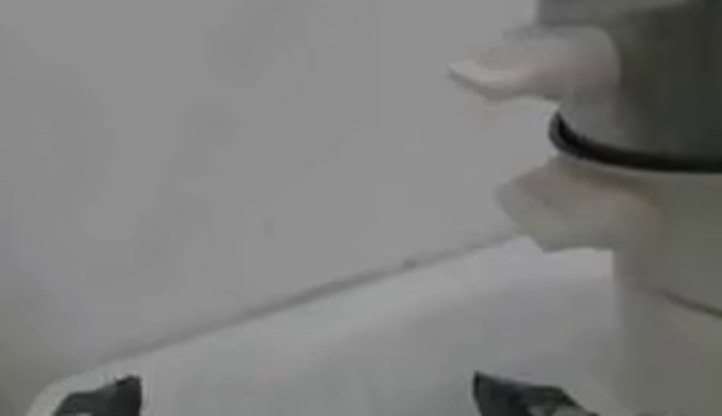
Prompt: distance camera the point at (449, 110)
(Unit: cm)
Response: 68.8

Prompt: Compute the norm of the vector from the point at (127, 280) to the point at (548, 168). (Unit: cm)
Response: 44.9

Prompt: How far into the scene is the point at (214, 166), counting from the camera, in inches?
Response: 27.0

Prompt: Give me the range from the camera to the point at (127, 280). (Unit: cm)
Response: 70.7

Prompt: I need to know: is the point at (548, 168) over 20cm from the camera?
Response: yes

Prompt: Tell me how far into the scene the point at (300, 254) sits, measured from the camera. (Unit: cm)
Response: 71.0

